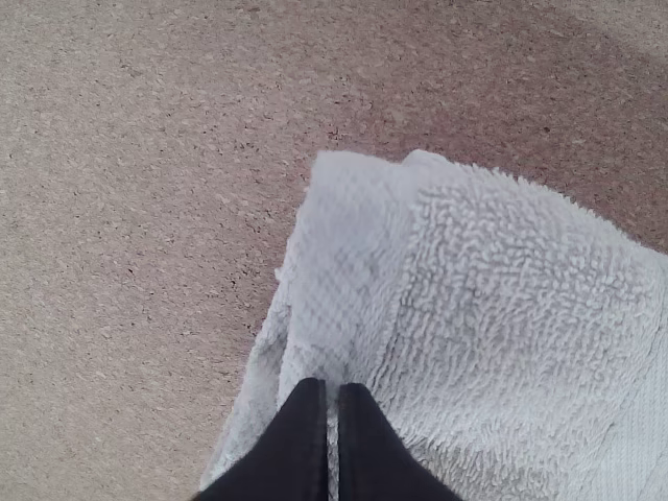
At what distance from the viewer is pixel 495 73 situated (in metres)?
0.133

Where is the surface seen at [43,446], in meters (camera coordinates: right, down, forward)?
(-0.094, 0.058, 0.149)

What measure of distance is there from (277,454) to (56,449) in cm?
12.3

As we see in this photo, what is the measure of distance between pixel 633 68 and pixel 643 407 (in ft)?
0.302

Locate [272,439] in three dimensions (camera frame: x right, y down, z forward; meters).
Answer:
(-0.008, 0.022, 0.068)

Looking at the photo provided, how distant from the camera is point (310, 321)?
0.114m

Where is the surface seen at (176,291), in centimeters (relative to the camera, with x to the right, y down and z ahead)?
(-4.2, 0.7, 14.2)

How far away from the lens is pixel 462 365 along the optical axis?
0.396 ft

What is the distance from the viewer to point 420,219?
0.113 metres

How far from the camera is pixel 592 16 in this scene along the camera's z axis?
0.131 m

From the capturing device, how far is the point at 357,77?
0.134 meters

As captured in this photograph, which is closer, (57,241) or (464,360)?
(464,360)

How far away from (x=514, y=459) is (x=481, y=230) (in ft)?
0.187

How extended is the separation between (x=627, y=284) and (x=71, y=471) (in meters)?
0.165

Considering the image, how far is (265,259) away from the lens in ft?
0.460

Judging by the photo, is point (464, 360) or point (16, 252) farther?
point (16, 252)

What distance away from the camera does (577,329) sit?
11.8 centimetres

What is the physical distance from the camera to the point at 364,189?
0.369 ft

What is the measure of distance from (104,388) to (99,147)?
67mm

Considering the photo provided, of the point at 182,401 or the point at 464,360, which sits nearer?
the point at 464,360

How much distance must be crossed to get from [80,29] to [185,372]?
3.94 inches
